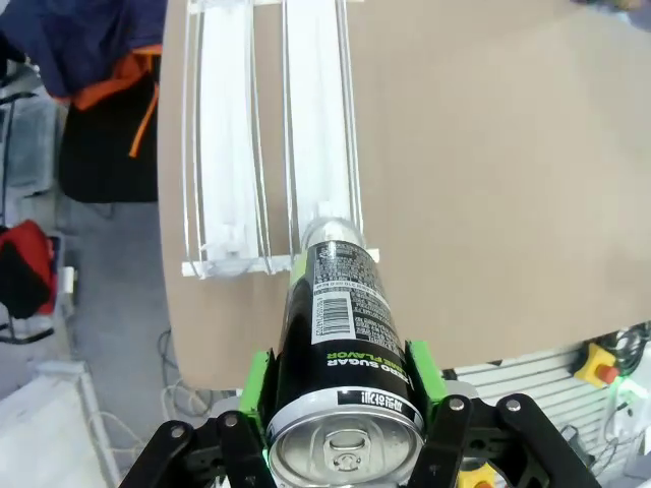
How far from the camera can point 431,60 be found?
0.45 metres

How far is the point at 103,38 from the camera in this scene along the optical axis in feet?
2.20

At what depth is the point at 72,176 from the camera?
0.90 m

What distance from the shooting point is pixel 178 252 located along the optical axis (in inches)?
17.69

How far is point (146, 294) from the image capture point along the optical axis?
52.67 inches

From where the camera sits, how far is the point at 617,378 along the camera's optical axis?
633 mm

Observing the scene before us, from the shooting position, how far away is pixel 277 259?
0.45 m

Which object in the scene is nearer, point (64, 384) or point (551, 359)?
point (551, 359)

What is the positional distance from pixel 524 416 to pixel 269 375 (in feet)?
0.29

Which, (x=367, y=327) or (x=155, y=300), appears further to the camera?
(x=155, y=300)

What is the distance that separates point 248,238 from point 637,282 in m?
0.66

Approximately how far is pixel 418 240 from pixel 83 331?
150.0 centimetres

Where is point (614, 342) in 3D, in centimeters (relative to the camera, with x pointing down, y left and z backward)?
(20.2, -63.1, -61.3)

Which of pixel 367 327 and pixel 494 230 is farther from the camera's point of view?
pixel 494 230

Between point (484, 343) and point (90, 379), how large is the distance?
62.94 inches

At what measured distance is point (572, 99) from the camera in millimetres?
459

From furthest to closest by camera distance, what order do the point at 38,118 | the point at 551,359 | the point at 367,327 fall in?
the point at 38,118
the point at 551,359
the point at 367,327

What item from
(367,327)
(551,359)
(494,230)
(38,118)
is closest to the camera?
(367,327)

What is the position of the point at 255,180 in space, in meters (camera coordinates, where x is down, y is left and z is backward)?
(-0.085, 0.086, -0.442)

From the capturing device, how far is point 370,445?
101mm

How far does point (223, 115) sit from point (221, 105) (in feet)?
0.05

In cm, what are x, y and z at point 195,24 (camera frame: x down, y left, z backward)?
(-30.8, 17.8, -41.9)

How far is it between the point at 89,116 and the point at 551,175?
1158mm
